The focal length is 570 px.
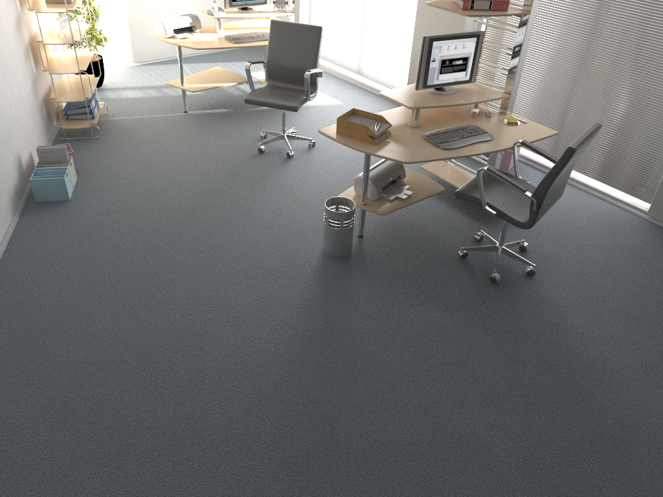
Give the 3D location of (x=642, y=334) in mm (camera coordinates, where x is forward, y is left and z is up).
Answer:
(3485, -1888, -525)

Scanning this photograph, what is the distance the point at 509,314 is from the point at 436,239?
877mm

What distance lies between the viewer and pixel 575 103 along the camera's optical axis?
4.87m

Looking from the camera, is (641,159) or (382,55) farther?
(382,55)

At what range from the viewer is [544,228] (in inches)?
175

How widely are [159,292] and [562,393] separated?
2.42 metres

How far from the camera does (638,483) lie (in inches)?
104

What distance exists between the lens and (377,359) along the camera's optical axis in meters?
3.21

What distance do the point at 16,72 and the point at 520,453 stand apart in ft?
14.6

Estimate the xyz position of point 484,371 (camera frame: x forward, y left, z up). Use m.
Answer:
(3.17, -0.85, -0.68)

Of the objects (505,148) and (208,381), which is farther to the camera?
(505,148)

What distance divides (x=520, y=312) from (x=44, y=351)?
9.16 feet

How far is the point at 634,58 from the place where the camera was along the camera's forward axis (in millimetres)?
4382

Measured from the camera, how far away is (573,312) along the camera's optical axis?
143 inches

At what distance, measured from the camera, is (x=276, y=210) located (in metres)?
4.46

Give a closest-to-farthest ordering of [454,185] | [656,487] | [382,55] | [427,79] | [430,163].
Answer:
[656,487]
[427,79]
[454,185]
[430,163]
[382,55]

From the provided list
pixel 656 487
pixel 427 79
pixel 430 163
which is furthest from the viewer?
pixel 430 163

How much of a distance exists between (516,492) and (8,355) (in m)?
2.68

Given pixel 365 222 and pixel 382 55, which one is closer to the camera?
pixel 365 222

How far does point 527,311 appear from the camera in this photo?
3.61 metres

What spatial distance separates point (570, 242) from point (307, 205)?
2.01 meters

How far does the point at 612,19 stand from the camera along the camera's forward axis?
4.42m

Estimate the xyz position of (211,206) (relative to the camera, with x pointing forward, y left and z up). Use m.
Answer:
(4.47, 0.93, 0.33)
